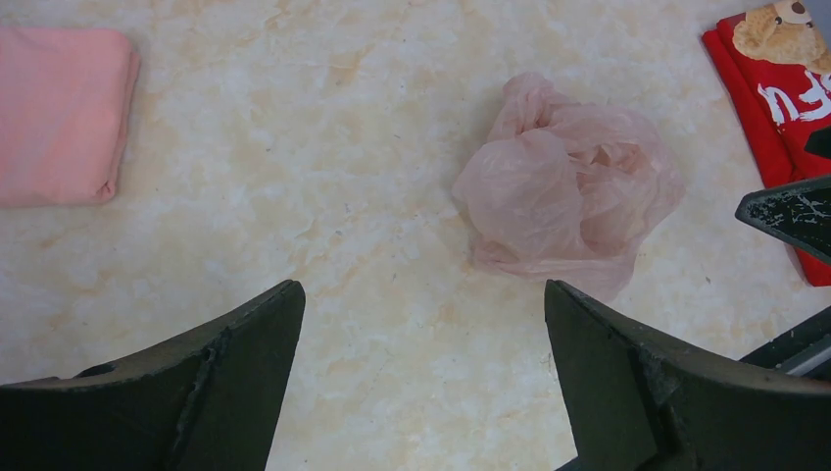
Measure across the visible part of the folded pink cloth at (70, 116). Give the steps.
Physical span ≈ 16.4 cm
Endpoints: (70, 28), (70, 204)
Apparent span = 204 − 28 = 176 px
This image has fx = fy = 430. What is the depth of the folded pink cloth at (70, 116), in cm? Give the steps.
Distance from the camera = focal length × physical span / apparent span = 430 × 16.4 / 176 = 40.1 cm
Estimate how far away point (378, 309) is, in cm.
40.6
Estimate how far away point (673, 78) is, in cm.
49.0
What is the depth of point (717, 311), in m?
0.444
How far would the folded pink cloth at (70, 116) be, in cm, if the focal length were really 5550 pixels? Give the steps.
Distance from the camera = focal length × physical span / apparent span = 5550 × 16.4 / 176 = 517.2 cm
